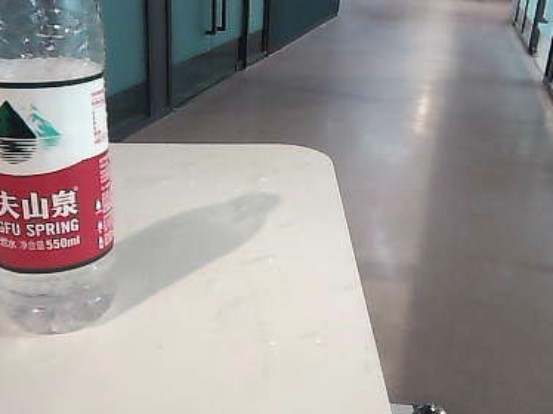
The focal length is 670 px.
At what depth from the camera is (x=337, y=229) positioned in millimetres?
473

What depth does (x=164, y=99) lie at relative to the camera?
12.595 feet

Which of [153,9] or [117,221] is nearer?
[117,221]

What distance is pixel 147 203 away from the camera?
19.91 inches

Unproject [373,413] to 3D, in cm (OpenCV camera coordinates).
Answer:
(4.2, 8.9, 29.1)

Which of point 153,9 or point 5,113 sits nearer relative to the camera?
point 5,113

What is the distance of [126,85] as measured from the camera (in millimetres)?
3428

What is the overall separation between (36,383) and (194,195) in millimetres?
247

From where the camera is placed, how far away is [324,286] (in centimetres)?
39.5

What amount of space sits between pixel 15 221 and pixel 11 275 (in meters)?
0.032

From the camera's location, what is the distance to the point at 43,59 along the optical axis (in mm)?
284

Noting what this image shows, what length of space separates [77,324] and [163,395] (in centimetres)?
7.3

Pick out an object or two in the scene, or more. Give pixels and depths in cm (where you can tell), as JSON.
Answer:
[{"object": "bottle", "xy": [36, 164], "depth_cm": 29.8}, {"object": "corridor floor", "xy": [499, 240]}]

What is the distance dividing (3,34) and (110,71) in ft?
10.190

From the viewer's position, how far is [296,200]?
1.728 ft

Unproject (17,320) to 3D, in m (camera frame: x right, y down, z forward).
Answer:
(-0.133, 0.058, 0.337)

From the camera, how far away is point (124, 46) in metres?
3.360

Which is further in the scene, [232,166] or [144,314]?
[232,166]
